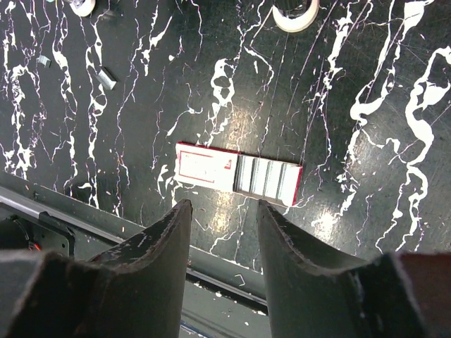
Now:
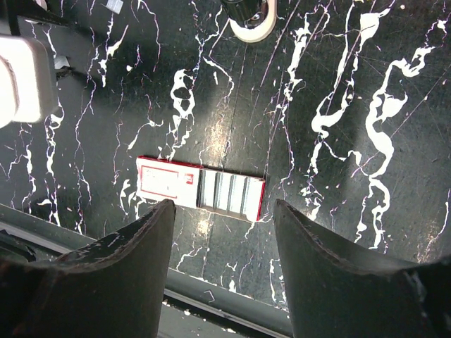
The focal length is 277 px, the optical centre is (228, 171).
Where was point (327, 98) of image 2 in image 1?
[367, 87]
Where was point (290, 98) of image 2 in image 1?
[330, 87]
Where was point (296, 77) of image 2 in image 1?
[336, 66]
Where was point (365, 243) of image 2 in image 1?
[400, 230]
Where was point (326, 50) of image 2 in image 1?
[368, 39]
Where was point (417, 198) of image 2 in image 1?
out of view
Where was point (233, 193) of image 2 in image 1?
[269, 179]
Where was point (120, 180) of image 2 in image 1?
[158, 165]
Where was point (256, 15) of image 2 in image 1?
[300, 5]
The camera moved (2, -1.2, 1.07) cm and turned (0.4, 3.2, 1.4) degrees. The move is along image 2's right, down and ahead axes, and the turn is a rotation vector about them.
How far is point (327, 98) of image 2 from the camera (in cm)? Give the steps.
In image 1: (367, 87)
Lens distortion: small
Without the rotation = (367, 87) rotated by (-0.4, -3.2, -1.4) degrees = (346, 88)
Shift in x = 346 - 327 = 19 px
Pixels from centre = 346 - 228 = 118 px
Depth = (focal length * move right - pixels from centre * move ahead) / shift = (277 * 2 - 118 * 1.07) / 19 = (554 - 126.26) / 19 = 427.74 / 19 = 22.5 cm
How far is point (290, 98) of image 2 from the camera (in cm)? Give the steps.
In image 1: (330, 87)
Lens distortion: small
Without the rotation = (330, 87) rotated by (-0.4, -3.2, -1.4) degrees = (311, 88)
Shift in x = 311 - 290 = 21 px
Pixels from centre = 311 - 228 = 83 px
Depth = (focal length * move right - pixels from centre * move ahead) / shift = (277 * 2 - 83 * 1.07) / 21 = (554 - 88.81) / 21 = 465.19 / 21 = 22.2 cm
